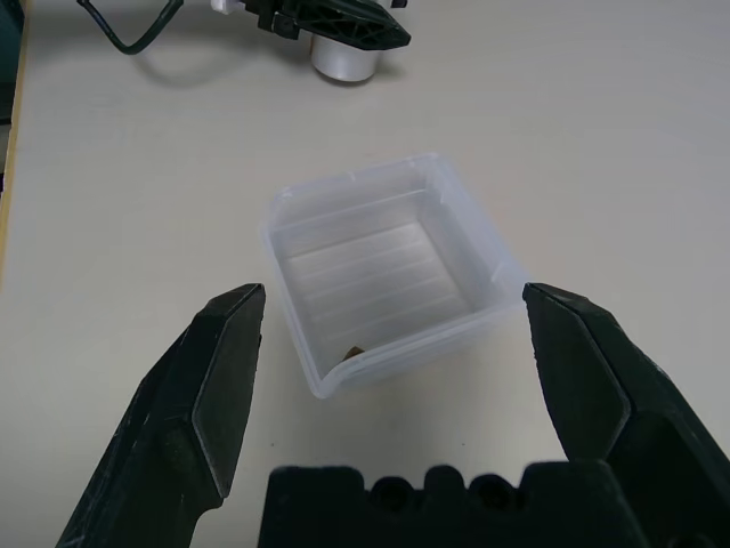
Across, is the bottle bigger than 5 cm? (yes/no) no
What's the span of the bottle along its longest direction (centimetres)? No need to be exact. Reply in plain English. The longest side of the bottle is approximately 5 cm.
